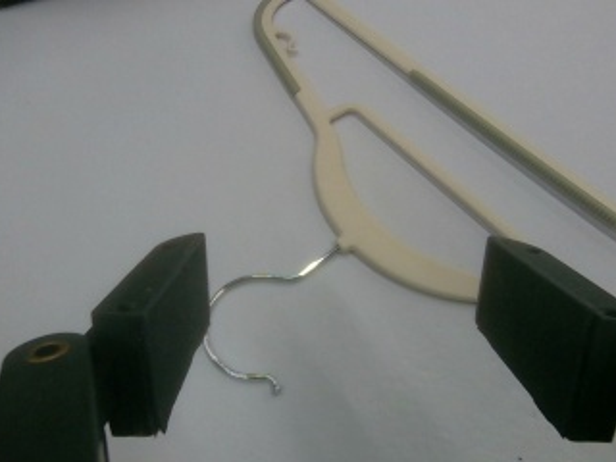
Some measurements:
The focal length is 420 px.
For this image, determine the depth of the spot at pixel x=143, y=428.
Answer: 7.0cm
For this photo, is the spot at pixel x=416, y=154 or the hook near x=272, y=278 closer to the camera?
Answer: the hook near x=272, y=278
Tell me the distance between the hook near x=272, y=278 and the spot at pixel x=143, y=428.
Answer: 12.3cm
Distance, the spot at pixel x=316, y=102 to the spot at pixel x=416, y=154?
Answer: 6.9cm
In this photo, does the spot at pixel x=299, y=210 lie less than 9cm from the point the shot was taken from? Reply YES or NO.
Answer: NO
please estimate depth for the spot at pixel x=316, y=102
Answer: 25.4cm
